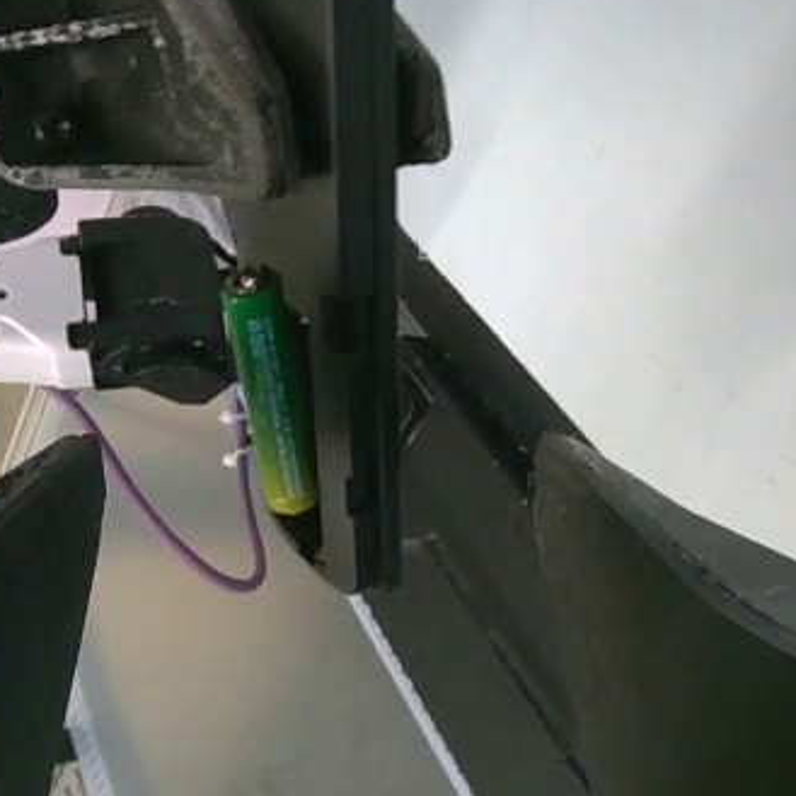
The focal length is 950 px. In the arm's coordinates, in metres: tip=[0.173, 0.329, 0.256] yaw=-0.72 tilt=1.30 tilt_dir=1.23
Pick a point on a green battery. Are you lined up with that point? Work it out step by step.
Green battery: pixel (262, 332)
Going straight down, the gripper lands at: (317, 446)
Error right in the picture ≈ 0.005 m (measured parallel to the ground, though from here the point appears left of the landing spot)
Error up in the picture ≈ 0.016 m
Picture right, in the arm's axes = (cos(yaw), sin(yaw)) = (cos(-0.72), sin(-0.72)) = (0.752, -0.659)
Picture up, in the arm's axes = (-sin(yaw), cos(yaw)) = (0.659, 0.752)
Move = error right · picture right + error up · picture up = 0.005 · (0.752, -0.659) + 0.016 · (0.659, 0.752) = (0.014, 0.009) m
New position = tip + move = (0.173, 0.329) + (0.014, 0.009) = (0.187, 0.338) m
Distance to move = √(0.014² + 0.009²) = 0.017 m
Lined up (within 0.02 m)? 0.017 < 0.02, so yes
